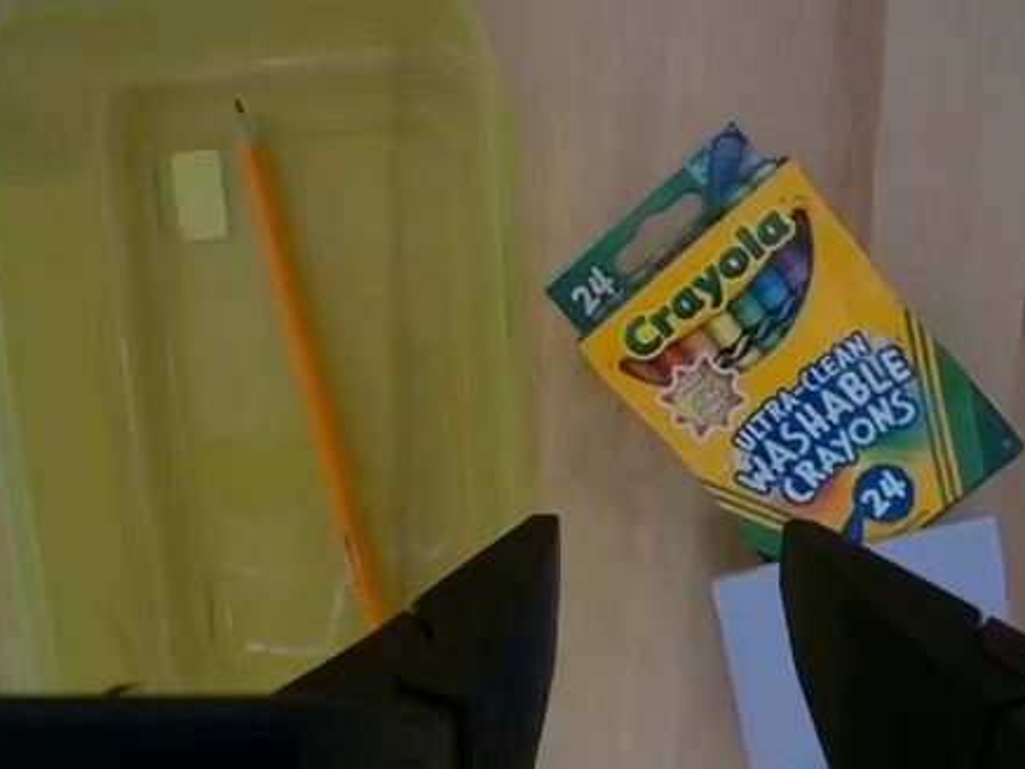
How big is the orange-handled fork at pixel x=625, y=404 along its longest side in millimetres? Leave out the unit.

Orange-handled fork not found.

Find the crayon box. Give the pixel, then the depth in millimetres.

x=784, y=352, 197 millimeters

